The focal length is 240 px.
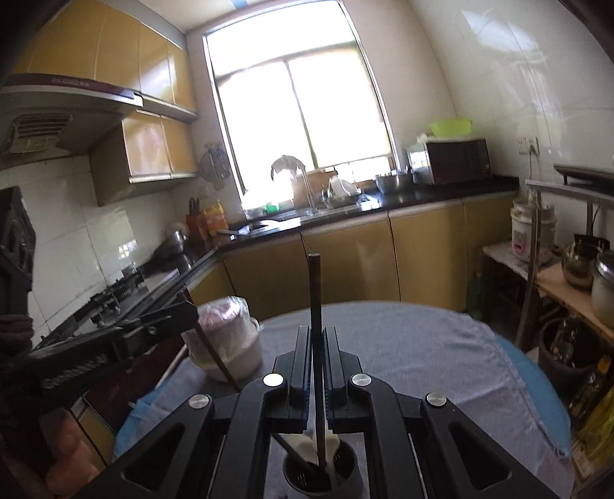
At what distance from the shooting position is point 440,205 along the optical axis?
1053 mm

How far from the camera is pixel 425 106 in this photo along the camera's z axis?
4.601ft

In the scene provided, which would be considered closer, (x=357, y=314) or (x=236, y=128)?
(x=357, y=314)

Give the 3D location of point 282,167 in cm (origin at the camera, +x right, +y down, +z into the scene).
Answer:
(-14.7, -49.3, 139.4)

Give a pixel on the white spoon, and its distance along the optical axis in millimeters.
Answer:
(306,444), 205 millimeters

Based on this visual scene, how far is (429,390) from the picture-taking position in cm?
32.4

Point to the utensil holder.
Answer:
(321, 476)

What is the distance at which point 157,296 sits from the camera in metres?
0.69

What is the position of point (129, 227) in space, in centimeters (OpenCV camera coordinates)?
(-109.4, -16.0, 119.7)

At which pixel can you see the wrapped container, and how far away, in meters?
(227, 334), 0.452 meters

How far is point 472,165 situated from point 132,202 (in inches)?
82.77

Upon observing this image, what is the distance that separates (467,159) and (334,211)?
86.9 cm

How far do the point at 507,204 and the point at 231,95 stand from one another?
1.99 m

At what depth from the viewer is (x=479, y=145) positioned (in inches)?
42.62

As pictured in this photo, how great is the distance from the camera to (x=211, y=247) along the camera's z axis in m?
1.21

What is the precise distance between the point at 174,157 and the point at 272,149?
27.44 inches

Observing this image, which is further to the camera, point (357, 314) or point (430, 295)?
point (430, 295)

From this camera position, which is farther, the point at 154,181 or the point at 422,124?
the point at 422,124

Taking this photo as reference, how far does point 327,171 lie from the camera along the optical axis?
1640 millimetres

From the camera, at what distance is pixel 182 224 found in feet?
5.03
